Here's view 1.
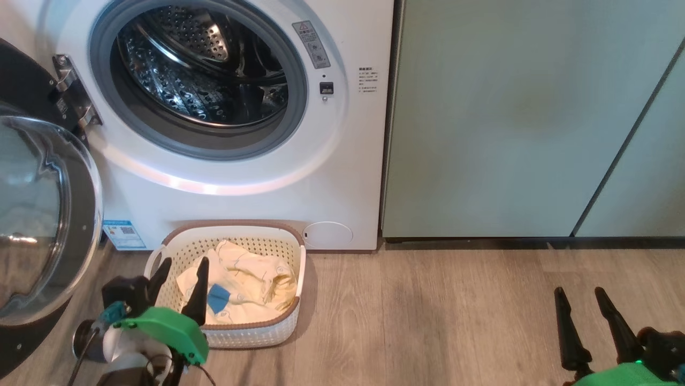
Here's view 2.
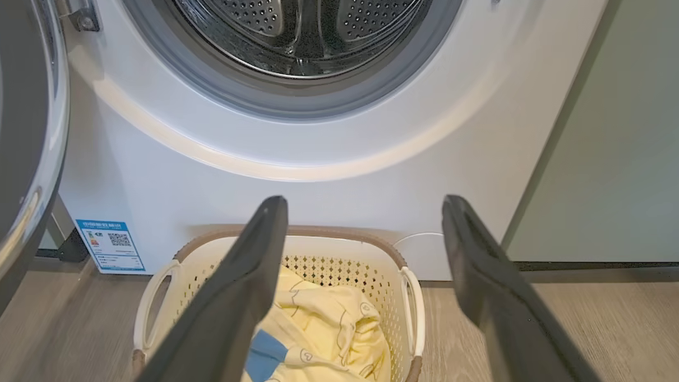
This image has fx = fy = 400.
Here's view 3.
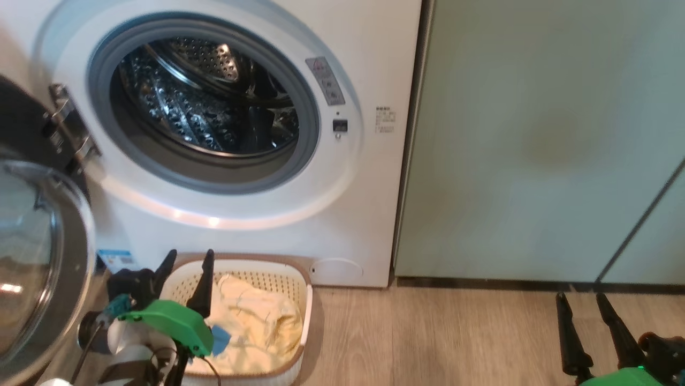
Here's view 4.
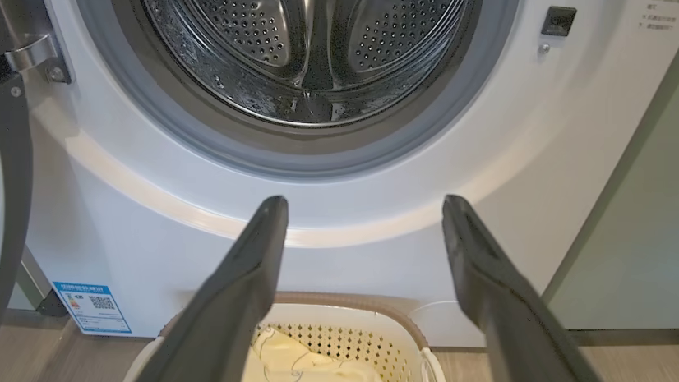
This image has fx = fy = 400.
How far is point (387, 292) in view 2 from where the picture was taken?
Point (387, 292) in view 2 sits about 53.3 centimeters away.
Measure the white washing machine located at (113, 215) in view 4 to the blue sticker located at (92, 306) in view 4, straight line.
It's about 18.9 centimeters.
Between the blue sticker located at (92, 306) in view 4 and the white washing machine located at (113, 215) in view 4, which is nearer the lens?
The closer one is the white washing machine.
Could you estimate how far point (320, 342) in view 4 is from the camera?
52.5 centimeters, roughly.
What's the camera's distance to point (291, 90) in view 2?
44.2 centimeters from the camera.
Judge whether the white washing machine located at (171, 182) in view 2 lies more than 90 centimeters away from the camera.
no
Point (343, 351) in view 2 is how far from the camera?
I'd estimate 48.9 centimeters.
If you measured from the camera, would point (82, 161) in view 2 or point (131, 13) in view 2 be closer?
Looks like point (131, 13) in view 2.
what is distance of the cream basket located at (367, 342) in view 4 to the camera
About 50.5 centimeters.
